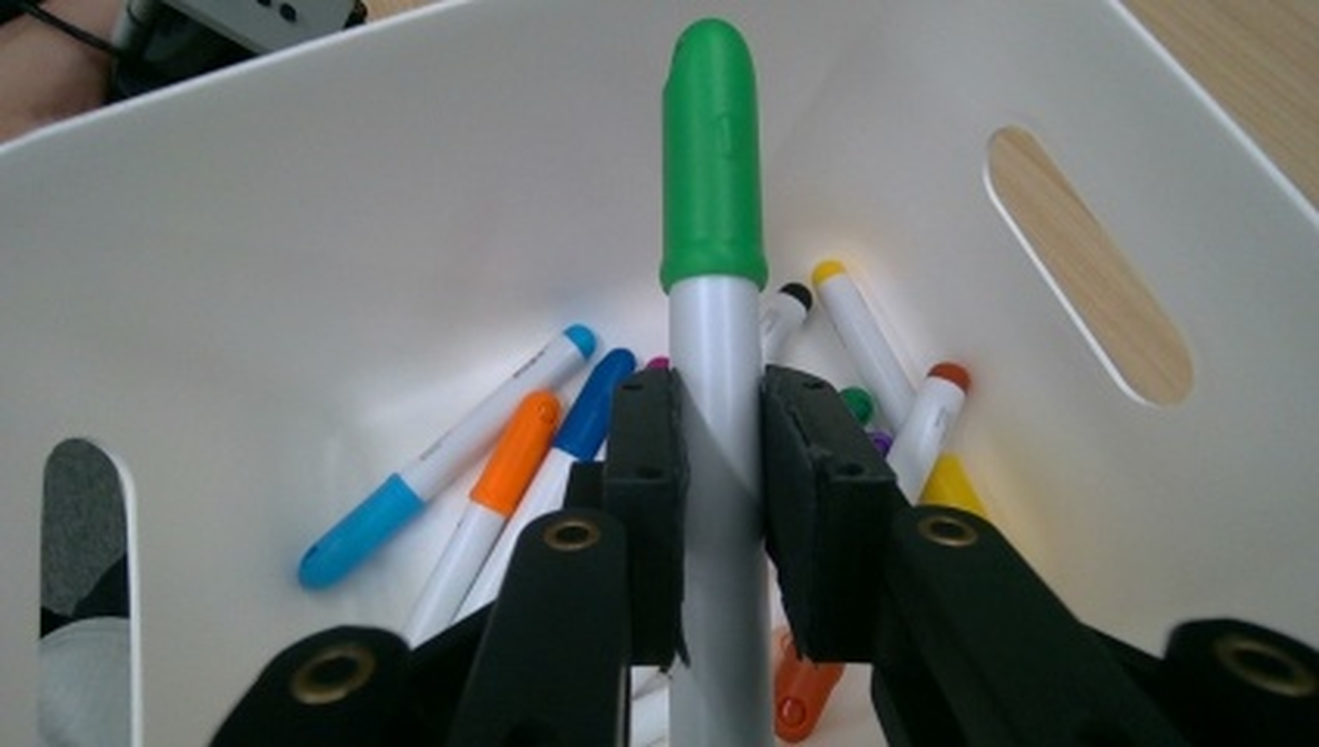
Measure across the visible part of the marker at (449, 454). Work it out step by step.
Actual span ≈ 13.5 cm
Opposite edges: (303, 583), (591, 331)
Span in the image = √((591 − 303)² + (583 − 331)²) = 383 px
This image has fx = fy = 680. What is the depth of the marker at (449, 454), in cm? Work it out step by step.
Depth = focal length × actual span / span in the image = 680 × 13.5 / 383 = 24.0 cm
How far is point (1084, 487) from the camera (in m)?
0.194
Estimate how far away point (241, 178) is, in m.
0.173
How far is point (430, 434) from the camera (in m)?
0.263
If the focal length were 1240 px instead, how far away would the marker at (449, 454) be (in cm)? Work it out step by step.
Depth = focal length × actual span / span in the image = 1240 × 13.5 / 383 = 43.7 cm
